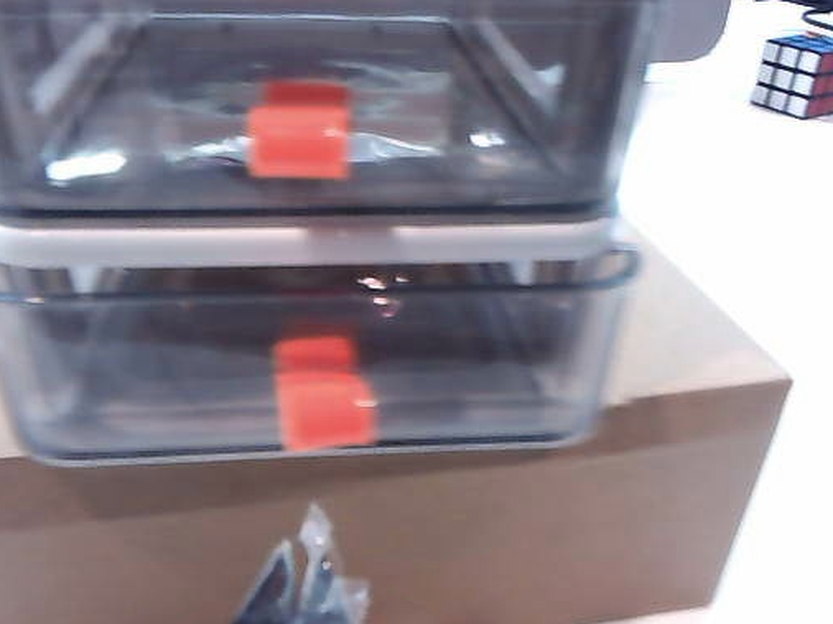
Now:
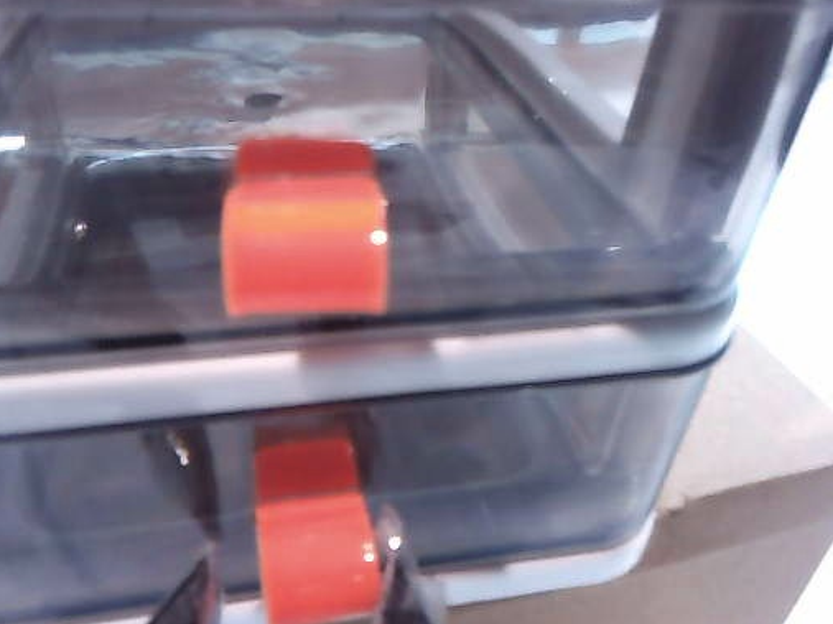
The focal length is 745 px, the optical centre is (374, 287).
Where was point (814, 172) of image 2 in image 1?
out of view
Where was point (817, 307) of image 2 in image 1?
[827, 313]
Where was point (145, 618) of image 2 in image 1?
[191, 430]
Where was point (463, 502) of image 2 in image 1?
[429, 361]
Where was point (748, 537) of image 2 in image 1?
[686, 443]
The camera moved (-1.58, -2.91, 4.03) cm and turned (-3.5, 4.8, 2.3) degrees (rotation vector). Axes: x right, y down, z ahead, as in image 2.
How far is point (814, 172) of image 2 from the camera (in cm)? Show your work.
Match in image 1: out of view, so can't triangulate
Depth: about 50.3 cm
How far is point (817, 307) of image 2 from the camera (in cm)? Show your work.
Match in image 1: (827, 313)
Lens distortion: small
Without the rotation = (827, 313) rotated by (3.5, -4.8, -2.3) degrees = (745, 251)
Shift in x = 745 - 817 = -72 px
Pixels from centre = 745 - 374 = 371 px
Depth = (focal length * move right - pixels from centre * move ahead) / shift = (745 * (-1.58) - 371 * 4.03) / (-72) = (-1177.1 - 1495.13) / (-72) = -2672.23 / (-72) = 37.1 cm
